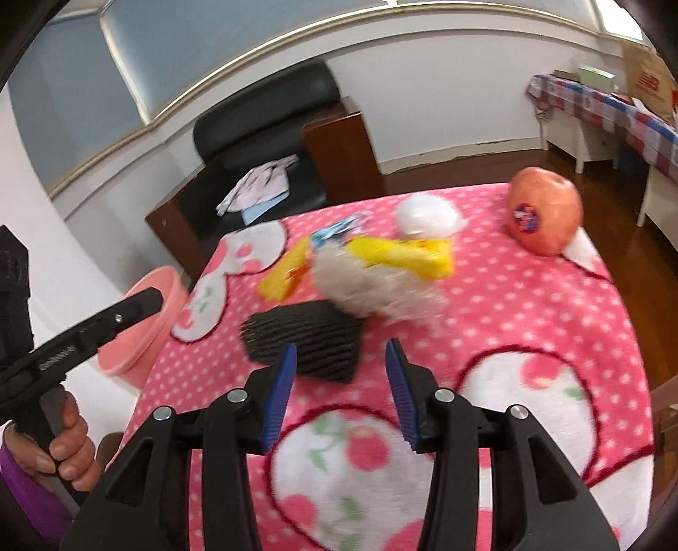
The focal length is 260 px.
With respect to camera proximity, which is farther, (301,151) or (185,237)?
(301,151)

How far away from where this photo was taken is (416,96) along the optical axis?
43.89 inches

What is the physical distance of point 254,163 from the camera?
3.672 ft

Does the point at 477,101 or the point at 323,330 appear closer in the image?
the point at 323,330

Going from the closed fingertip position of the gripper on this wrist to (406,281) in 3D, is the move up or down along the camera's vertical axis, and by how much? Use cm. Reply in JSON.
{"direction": "up", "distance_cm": 3.5}

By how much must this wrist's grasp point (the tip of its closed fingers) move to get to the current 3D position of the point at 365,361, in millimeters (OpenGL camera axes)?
(19, -26, -65)

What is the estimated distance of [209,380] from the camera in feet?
0.75

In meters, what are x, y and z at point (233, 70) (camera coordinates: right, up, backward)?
(-0.560, 1.104, -0.965)

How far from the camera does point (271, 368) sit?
9.7 cm

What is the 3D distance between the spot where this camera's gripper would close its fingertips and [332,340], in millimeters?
58

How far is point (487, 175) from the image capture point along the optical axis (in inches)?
45.41

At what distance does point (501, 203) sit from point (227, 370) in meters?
0.34

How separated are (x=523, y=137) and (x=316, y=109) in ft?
4.26

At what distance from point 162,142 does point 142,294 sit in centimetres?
171.1

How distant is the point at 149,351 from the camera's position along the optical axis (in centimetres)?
27.1

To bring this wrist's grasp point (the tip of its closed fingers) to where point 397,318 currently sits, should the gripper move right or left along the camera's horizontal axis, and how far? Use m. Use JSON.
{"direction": "right", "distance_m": 0.040}

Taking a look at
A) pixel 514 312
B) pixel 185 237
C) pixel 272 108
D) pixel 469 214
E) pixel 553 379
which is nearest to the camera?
pixel 553 379

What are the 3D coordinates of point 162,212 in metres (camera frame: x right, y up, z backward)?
(-0.672, 0.255, -0.802)

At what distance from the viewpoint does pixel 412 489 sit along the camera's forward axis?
0.379ft

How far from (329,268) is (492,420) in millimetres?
140

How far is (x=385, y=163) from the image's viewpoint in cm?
142.8

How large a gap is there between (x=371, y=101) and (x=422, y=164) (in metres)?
0.49

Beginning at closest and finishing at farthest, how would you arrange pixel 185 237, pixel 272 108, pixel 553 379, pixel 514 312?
pixel 553 379
pixel 514 312
pixel 185 237
pixel 272 108

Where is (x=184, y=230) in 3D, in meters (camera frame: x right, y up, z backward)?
(-0.593, 0.187, -0.862)

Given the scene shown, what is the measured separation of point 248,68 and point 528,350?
1.54 metres

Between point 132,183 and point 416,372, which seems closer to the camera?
point 416,372

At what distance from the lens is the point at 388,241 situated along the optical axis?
0.21 meters
